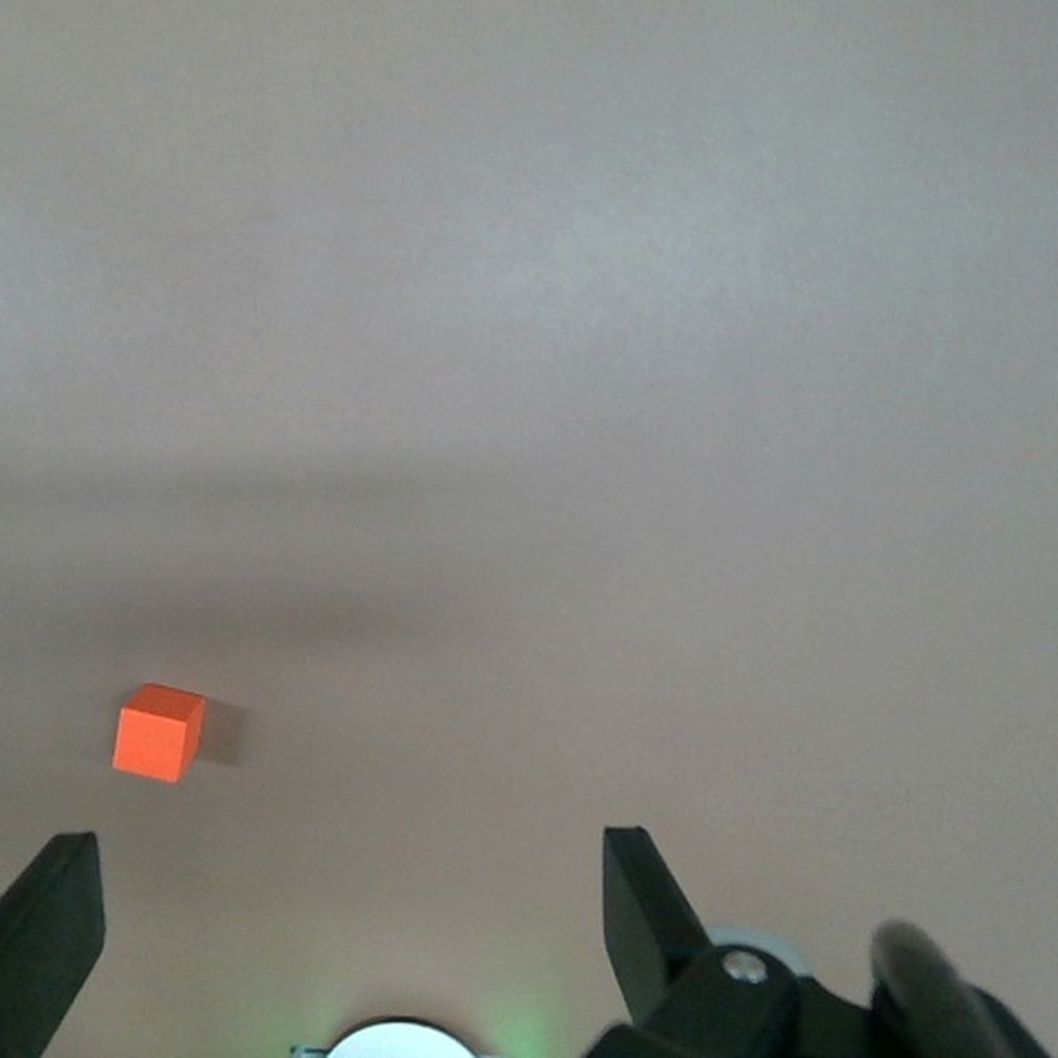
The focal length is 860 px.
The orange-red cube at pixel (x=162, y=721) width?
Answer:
About 59 mm
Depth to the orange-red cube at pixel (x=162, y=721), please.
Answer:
About 614 mm
